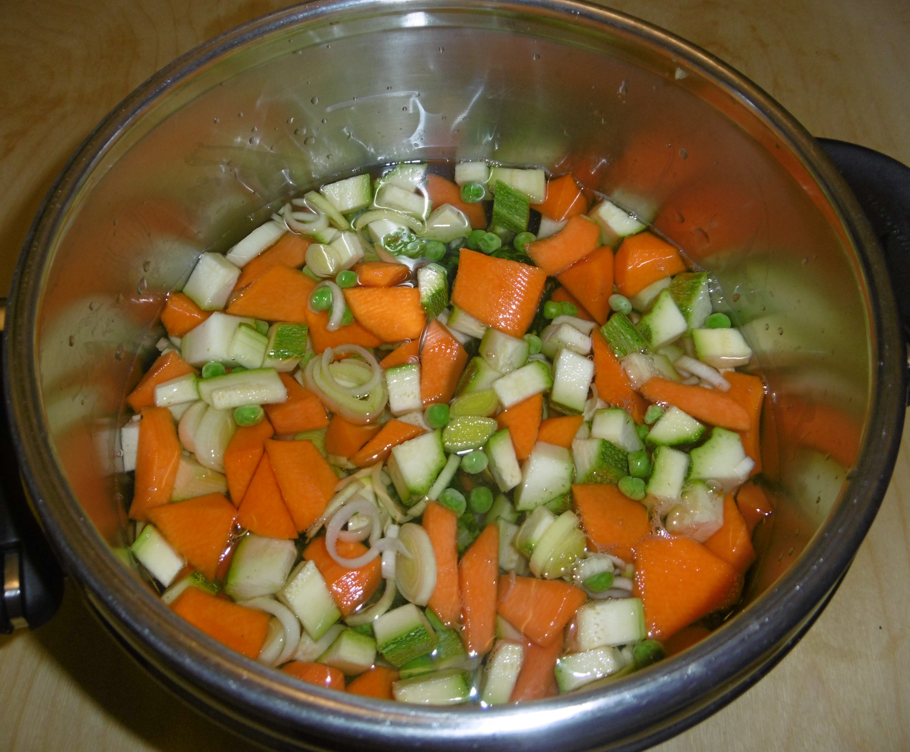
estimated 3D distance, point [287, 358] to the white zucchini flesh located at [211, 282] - 4.3 cm
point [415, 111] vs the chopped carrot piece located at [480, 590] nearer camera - The chopped carrot piece located at [480, 590]
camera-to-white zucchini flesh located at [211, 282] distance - 32.2 cm
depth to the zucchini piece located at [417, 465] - 28.3 cm
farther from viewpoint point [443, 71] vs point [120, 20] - Point [120, 20]
